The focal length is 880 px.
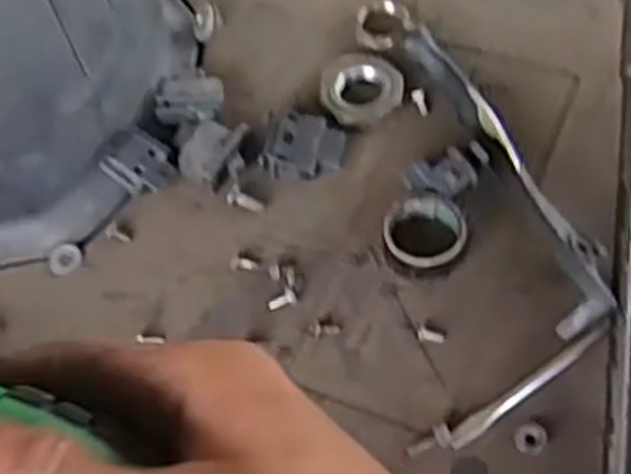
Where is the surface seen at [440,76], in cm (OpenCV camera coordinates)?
(6.7, -8.6, 49.2)

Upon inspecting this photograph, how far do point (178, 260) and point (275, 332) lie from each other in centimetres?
6.6

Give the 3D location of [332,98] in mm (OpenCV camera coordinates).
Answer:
(8, -75, 490)

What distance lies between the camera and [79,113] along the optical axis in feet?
1.438

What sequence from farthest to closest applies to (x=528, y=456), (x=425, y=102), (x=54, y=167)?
(x=425, y=102) → (x=54, y=167) → (x=528, y=456)

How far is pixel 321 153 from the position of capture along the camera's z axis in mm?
467

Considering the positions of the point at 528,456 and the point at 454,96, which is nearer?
the point at 528,456

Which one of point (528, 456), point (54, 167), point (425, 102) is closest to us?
point (528, 456)

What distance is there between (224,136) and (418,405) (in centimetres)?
17.1

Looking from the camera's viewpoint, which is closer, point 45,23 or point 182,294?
point 45,23

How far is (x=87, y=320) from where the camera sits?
44.3 cm

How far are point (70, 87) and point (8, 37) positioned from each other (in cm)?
5.1

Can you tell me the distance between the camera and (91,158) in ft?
1.523

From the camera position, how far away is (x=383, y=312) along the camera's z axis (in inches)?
16.91

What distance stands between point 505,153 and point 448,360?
108mm

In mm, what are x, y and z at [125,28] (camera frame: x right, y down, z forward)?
(-98, -106, 452)

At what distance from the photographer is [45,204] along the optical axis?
453mm

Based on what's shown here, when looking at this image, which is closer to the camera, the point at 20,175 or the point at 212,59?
the point at 20,175

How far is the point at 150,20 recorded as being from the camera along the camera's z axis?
48.6 centimetres

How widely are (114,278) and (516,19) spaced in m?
0.268

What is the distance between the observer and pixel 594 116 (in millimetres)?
488

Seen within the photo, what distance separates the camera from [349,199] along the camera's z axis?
46.3 cm

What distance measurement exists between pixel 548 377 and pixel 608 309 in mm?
40
